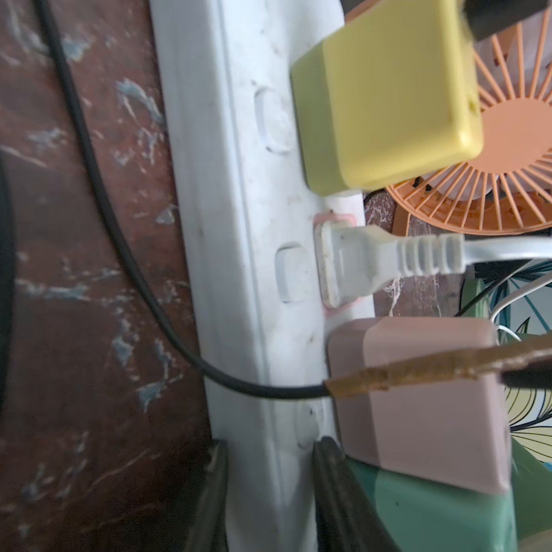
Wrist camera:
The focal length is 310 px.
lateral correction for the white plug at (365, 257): right
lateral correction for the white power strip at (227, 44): left
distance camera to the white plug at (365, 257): 9.6 centimetres
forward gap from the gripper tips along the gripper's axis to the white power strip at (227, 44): 3.4 centimetres
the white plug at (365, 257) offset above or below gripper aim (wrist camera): 4.9 centimetres up
